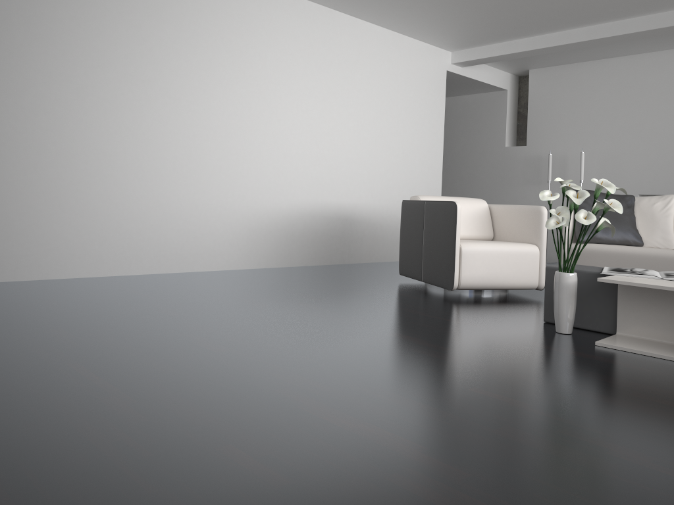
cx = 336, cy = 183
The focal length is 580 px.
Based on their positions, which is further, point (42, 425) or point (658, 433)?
point (658, 433)

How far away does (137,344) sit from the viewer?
2.33 metres

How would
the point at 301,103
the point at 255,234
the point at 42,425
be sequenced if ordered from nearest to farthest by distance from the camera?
the point at 42,425
the point at 255,234
the point at 301,103

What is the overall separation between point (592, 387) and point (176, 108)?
3540 millimetres

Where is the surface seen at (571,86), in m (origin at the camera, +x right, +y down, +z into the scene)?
(2.94, -1.21, 7.27)

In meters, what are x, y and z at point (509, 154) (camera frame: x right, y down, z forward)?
(2.33, -0.38, 7.85)

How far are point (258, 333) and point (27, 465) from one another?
55.2 inches

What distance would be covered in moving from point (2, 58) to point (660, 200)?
5.02 m

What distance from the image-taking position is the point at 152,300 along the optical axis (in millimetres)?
3330

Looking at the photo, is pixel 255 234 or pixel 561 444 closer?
pixel 561 444

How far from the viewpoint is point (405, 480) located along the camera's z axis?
1.29m

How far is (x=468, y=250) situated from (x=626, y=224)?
161 centimetres

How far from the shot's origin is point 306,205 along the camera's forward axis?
5.46 m

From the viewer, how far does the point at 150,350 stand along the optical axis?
2255 mm

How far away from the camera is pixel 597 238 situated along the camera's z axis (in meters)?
4.63

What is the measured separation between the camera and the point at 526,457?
4.73ft

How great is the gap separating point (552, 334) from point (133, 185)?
304cm

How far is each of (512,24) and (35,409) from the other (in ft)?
17.9

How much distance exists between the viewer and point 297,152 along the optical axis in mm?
5375

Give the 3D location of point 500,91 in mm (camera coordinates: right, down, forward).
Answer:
(2257, -1270, 7997)

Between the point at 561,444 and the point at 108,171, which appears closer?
the point at 561,444

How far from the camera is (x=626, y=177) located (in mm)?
6725

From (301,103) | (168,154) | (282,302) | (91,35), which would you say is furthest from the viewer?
(301,103)
